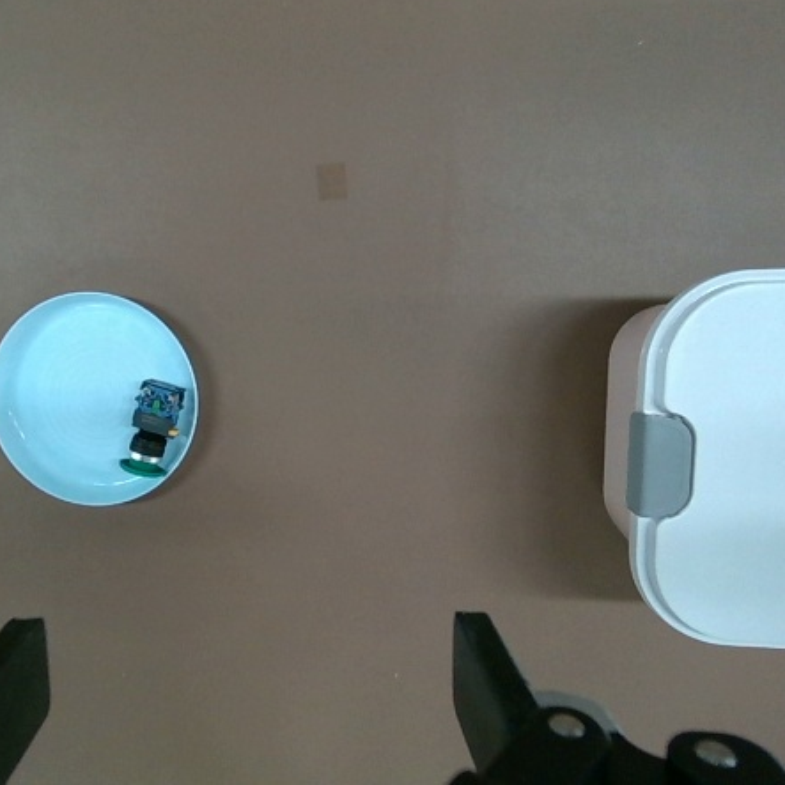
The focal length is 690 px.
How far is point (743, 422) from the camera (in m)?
0.418
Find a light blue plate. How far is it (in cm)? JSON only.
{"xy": [73, 360], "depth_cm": 59.7}
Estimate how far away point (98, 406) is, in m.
0.600
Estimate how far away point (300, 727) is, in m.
0.619
